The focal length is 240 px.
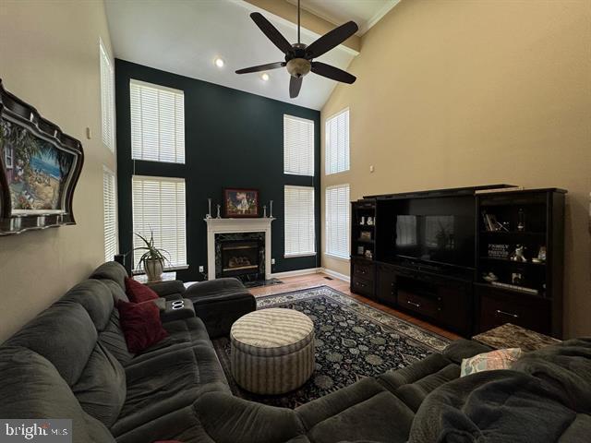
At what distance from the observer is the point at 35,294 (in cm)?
148

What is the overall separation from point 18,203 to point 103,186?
2.27 meters

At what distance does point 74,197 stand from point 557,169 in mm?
4775

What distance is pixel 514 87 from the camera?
2756 mm

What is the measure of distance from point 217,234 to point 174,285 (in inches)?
73.1

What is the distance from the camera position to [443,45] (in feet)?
11.3

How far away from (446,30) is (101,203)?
17.3 feet

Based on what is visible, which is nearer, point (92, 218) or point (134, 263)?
point (92, 218)

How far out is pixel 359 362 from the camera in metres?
2.43

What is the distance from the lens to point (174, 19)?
3.71 m

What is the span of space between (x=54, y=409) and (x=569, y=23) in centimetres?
463

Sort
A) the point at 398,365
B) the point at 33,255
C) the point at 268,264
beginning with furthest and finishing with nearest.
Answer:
the point at 268,264 → the point at 398,365 → the point at 33,255

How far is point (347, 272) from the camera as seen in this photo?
5.30m

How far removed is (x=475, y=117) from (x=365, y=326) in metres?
3.11

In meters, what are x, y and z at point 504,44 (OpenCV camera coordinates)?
(2.49, -2.10, 2.83)

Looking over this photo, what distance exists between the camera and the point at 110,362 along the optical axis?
1449 mm

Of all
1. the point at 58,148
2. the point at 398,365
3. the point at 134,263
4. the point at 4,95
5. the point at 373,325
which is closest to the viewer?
the point at 4,95

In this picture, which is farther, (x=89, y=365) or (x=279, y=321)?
(x=279, y=321)

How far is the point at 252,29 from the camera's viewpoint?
4039 mm

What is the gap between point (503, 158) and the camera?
9.48 feet

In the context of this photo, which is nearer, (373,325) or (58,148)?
(58,148)

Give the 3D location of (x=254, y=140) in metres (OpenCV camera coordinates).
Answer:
(-0.92, -1.82, 5.36)

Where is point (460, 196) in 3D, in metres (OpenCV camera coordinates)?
(2.13, -0.33, 3.07)
